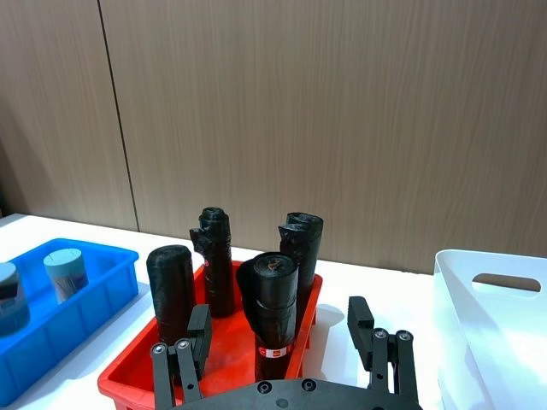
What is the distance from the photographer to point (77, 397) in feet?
1.220

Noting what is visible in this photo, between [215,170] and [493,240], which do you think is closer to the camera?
[493,240]

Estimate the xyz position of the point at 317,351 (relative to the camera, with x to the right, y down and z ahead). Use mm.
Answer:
(59, 189, 434)

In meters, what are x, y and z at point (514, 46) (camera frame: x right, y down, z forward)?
(0.323, -0.212, 0.444)

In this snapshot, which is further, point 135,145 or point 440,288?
point 135,145

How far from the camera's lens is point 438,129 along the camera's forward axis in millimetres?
508

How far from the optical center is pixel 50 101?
2.331ft

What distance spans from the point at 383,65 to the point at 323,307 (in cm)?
37.8

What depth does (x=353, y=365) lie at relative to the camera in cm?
41.3

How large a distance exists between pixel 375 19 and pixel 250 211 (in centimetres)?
38.4

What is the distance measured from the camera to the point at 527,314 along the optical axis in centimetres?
43.7

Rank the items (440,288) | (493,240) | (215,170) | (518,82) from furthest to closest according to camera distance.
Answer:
1. (215,170)
2. (493,240)
3. (518,82)
4. (440,288)

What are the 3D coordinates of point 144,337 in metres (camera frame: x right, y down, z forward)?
(-0.137, 0.142, 0.359)

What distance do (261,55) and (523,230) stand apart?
0.502 metres

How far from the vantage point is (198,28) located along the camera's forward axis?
1.854 feet

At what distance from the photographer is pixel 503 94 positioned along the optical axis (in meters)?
0.467

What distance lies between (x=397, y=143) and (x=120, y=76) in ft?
1.717

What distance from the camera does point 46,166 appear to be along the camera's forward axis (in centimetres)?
78.2

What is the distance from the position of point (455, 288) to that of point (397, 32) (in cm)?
36.9

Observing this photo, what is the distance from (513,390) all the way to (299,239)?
0.967ft

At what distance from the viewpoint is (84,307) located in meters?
0.441

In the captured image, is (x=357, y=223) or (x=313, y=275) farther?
(x=357, y=223)

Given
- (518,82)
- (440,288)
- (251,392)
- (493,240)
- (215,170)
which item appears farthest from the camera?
(215,170)
